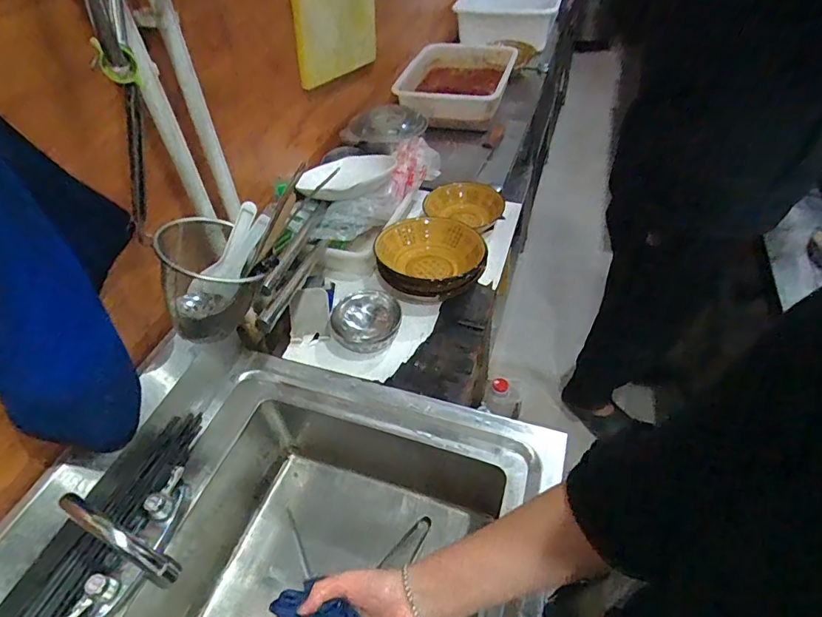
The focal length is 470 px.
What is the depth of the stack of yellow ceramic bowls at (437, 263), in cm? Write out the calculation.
Edge pixels: (373, 253), (487, 253)
Real size ≈ 21.0 cm
Apparent size = 487 − 373 = 114 px
Depth = focal length × real size / apparent size = 470 × 21.0 / 114 = 86.6 cm
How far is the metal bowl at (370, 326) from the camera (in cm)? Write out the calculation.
Edge pixels: (329, 321), (401, 321)
Real size ≈ 12.2 cm
Apparent size = 401 − 329 = 72 px
Depth = focal length × real size / apparent size = 470 × 12.2 / 72 = 79.6 cm
